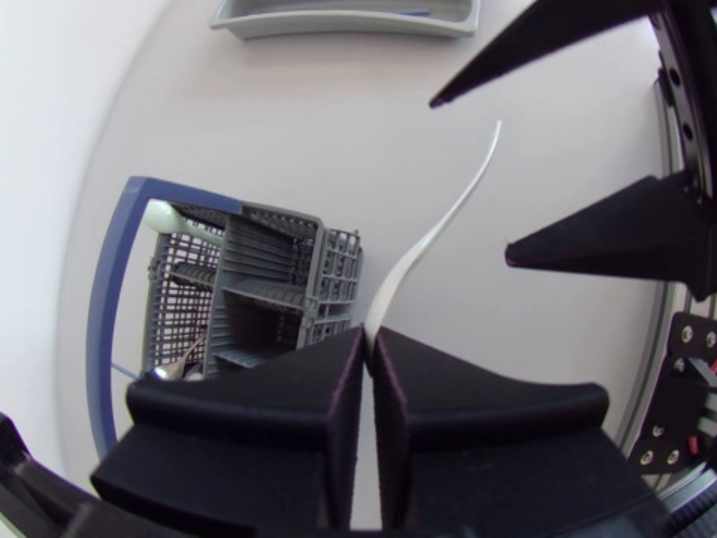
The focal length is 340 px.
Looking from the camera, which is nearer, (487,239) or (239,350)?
(239,350)

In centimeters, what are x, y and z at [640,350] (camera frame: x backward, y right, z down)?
(-24.1, 27.4, 8.7)

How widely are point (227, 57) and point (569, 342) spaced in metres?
0.562

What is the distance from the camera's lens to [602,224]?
10.2 cm

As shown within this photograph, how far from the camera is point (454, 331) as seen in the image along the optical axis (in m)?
0.294

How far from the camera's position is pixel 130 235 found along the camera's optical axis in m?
0.141

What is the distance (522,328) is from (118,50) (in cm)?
81.9

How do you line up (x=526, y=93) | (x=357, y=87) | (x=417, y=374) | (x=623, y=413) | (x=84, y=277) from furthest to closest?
(x=84, y=277), (x=357, y=87), (x=526, y=93), (x=623, y=413), (x=417, y=374)

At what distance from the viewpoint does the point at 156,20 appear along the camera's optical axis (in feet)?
1.603

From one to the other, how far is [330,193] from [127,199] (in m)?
0.220

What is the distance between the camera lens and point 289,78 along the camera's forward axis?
36.7 centimetres

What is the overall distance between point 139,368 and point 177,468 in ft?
1.558

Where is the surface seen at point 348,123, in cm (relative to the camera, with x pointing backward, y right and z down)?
(-33.9, -1.1, -15.6)

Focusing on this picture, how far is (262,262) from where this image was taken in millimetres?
273

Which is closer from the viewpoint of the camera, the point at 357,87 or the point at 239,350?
the point at 239,350

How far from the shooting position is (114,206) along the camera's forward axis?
0.438 metres

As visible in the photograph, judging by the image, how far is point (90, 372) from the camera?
130mm

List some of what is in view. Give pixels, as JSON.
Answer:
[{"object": "utensil", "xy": [424, 238]}]
